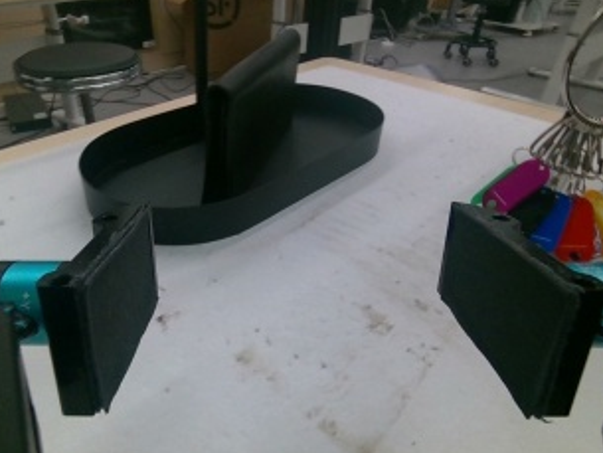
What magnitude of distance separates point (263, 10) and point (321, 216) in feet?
8.425

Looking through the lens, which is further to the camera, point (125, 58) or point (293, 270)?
point (125, 58)

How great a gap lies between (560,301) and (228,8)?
2704 millimetres

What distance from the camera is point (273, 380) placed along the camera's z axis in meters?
0.202

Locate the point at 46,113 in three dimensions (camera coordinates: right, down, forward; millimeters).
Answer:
(-1177, -521, 1868)

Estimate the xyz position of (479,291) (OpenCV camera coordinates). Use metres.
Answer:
(0.038, 0.014, 0.097)

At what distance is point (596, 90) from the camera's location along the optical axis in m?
2.812

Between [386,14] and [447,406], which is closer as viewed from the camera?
[447,406]

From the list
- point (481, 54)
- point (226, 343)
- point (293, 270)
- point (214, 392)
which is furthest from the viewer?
point (481, 54)

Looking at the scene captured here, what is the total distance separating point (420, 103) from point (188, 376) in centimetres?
45.2

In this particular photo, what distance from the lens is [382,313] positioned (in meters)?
0.245

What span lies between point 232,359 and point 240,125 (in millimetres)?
155

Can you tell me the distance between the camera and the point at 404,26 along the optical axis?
148.89 inches

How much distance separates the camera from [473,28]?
134.10 inches

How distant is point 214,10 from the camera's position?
238.6cm

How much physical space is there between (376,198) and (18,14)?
1.900 meters

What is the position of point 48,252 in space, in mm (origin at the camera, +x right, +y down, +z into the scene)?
(-163, 17, 261)

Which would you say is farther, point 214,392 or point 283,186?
point 283,186

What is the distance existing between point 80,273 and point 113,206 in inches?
8.44

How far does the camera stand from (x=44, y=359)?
7.79 inches

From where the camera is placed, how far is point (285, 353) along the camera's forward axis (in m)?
0.216

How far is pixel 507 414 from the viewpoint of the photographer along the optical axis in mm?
201

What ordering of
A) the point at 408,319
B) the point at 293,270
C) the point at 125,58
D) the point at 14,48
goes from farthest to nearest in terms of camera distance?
the point at 14,48, the point at 125,58, the point at 293,270, the point at 408,319
